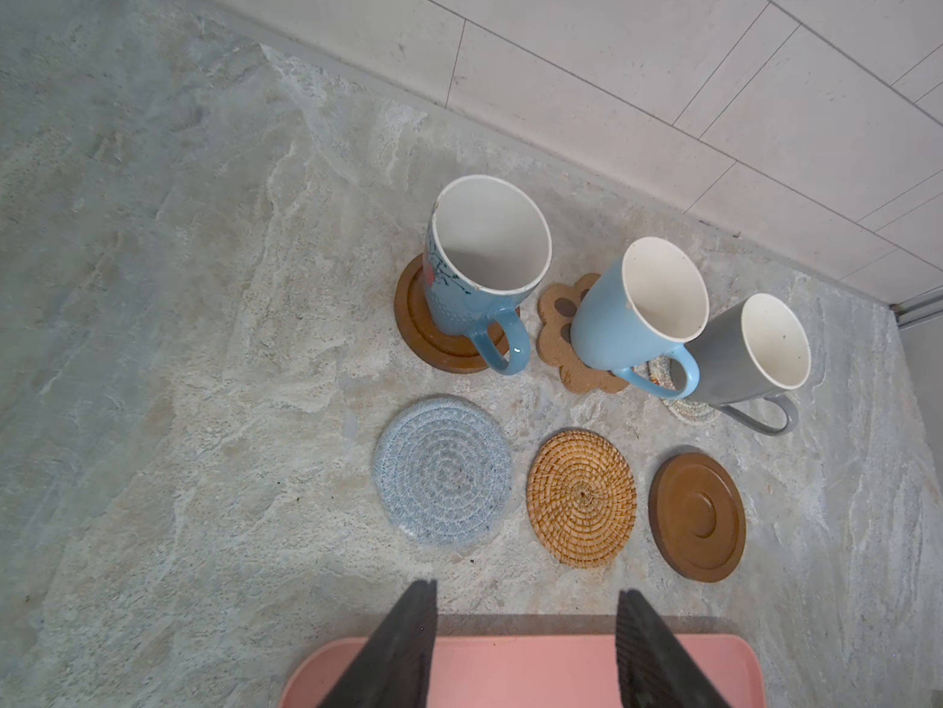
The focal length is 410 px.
- Give me the side offset to the salmon-pink flat rimmed tray at (x=531, y=673), measured from the fingertips.
- Right: 0.6 cm
- How far is the salmon-pink flat rimmed tray at (x=531, y=673) beyond where the jaws currently end, along the gripper axis?
- 11.3 cm
- To line the tool tip up with the salmon-pink flat rimmed tray at (x=531, y=673), do you move up or down in the image?
- Down
